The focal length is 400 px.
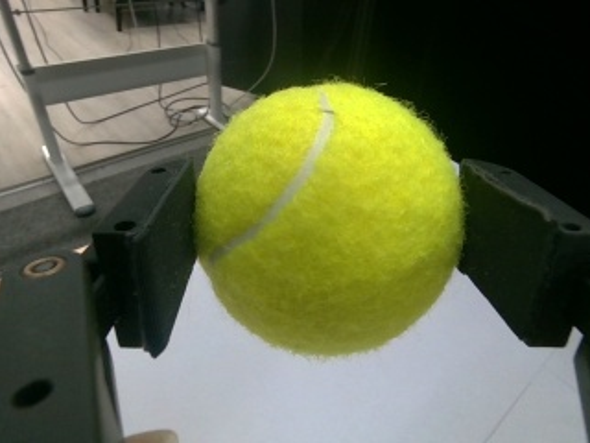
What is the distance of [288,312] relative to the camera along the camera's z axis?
9.0 centimetres

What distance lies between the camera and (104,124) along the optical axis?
202.5 cm

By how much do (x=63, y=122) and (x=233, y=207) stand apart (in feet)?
7.482

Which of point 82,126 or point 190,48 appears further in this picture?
point 82,126

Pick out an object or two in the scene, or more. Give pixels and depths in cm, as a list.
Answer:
- ball (329, 216): 8.3 cm

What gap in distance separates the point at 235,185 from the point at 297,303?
3.0 cm

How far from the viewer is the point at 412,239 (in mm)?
87

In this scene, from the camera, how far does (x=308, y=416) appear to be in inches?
11.93

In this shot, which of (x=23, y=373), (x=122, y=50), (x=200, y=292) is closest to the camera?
(x=23, y=373)

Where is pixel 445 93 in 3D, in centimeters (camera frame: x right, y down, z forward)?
(50.8, -43.3, 134.2)

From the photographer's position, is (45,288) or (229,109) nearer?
(45,288)

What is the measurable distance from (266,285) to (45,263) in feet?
0.142

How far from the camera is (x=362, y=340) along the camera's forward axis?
0.307ft

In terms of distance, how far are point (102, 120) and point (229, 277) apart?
2252 millimetres

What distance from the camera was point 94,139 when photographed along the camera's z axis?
1.910 meters

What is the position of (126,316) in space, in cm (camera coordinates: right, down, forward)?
(-3.4, 1.9, 8.1)

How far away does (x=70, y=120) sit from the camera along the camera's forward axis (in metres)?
2.022

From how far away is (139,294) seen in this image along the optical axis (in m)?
0.078
